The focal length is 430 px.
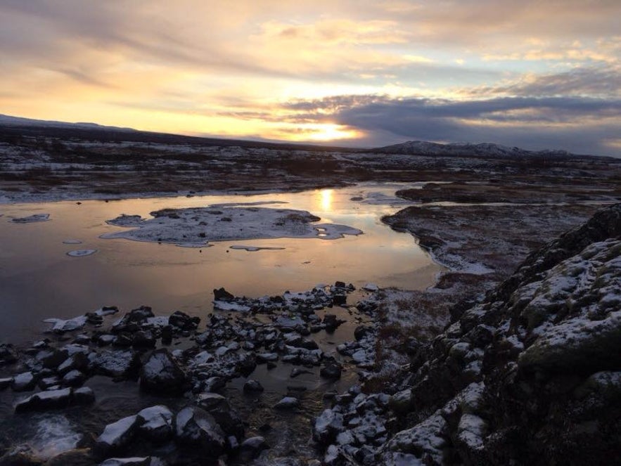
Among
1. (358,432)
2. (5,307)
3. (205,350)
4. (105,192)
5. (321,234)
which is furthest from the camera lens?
(105,192)

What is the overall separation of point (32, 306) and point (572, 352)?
20418 millimetres

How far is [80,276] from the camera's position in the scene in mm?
23484

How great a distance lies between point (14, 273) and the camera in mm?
23453

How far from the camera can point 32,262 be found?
25734mm

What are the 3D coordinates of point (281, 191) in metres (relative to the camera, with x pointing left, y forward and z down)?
(4.89, 72.81, -7.03)

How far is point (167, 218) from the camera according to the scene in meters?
40.8

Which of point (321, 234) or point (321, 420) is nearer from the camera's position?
point (321, 420)

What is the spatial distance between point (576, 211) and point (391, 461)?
57.0m

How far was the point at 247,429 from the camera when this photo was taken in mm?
11406

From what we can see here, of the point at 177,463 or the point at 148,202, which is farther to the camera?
the point at 148,202

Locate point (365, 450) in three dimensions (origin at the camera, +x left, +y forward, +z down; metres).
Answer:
(-1.30, 10.15, 5.13)

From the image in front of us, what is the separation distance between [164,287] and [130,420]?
12257 millimetres

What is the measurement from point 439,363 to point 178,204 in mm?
48151

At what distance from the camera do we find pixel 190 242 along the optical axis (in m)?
32.9

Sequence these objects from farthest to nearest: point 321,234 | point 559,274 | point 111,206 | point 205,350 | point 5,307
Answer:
point 111,206 > point 321,234 > point 5,307 > point 205,350 > point 559,274

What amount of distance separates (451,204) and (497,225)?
18.3 metres

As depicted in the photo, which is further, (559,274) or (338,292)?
(338,292)

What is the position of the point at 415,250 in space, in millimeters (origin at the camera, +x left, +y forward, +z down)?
(-8164, 33469, 1370)

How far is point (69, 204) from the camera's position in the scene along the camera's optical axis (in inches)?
2005

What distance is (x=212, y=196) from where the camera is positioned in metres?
63.7

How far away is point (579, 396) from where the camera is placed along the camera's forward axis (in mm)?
6277

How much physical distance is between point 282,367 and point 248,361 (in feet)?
3.98
